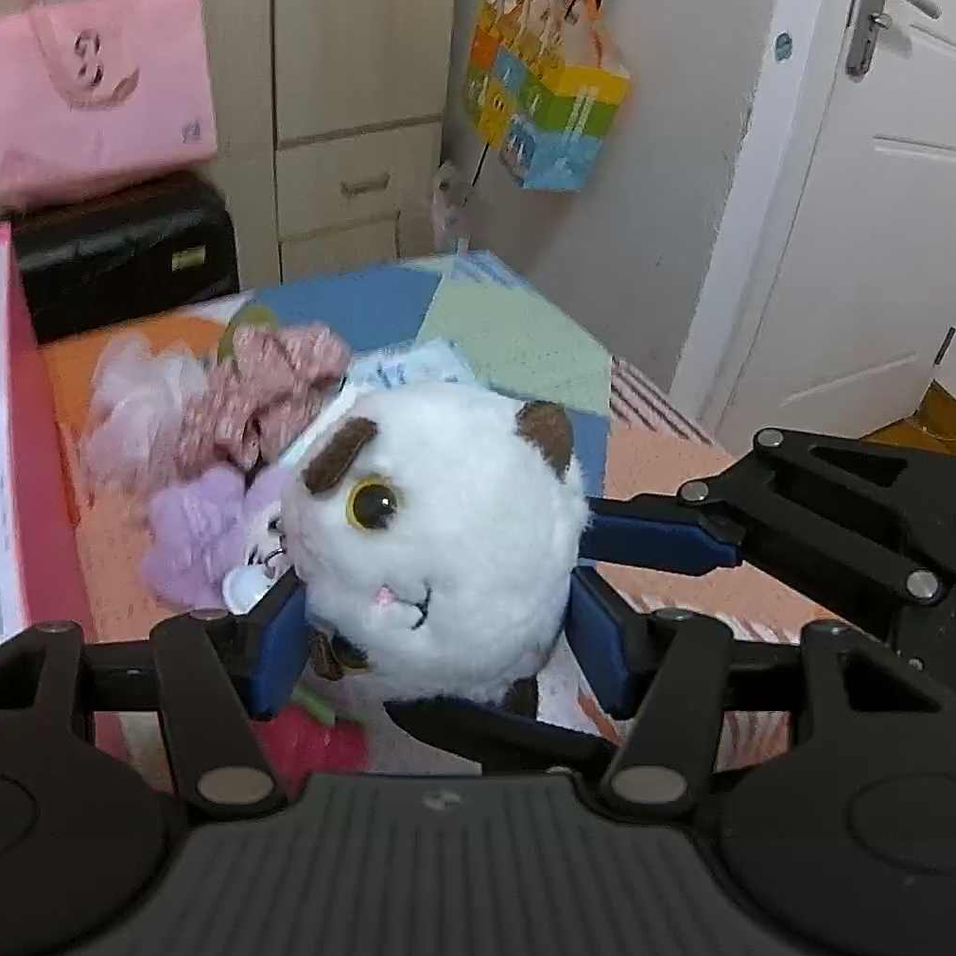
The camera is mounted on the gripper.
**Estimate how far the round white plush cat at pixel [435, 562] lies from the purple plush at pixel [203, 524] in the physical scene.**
16.0 centimetres

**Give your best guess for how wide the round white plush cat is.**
5.8 centimetres

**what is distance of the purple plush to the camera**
25.8 centimetres

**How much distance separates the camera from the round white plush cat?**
12.6 centimetres

